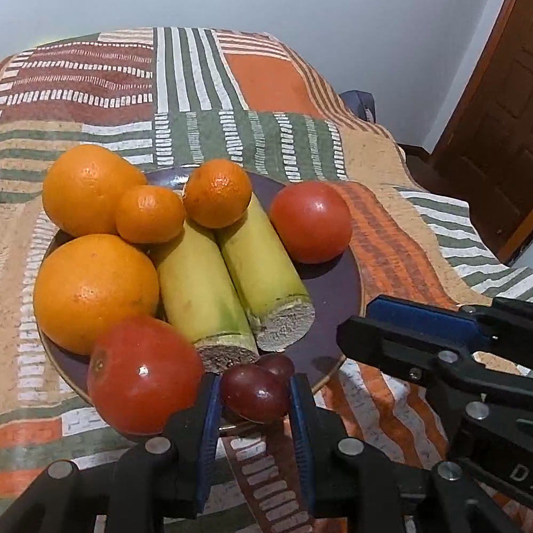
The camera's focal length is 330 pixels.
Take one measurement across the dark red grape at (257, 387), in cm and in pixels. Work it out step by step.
True span ≈ 1.9 cm
Edge pixels: (243, 416), (266, 370)
Span in the image = √((266 - 243)² + (416 - 370)²) = 51 px
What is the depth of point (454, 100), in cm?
146.5
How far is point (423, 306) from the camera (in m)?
0.128
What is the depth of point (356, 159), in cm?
37.0
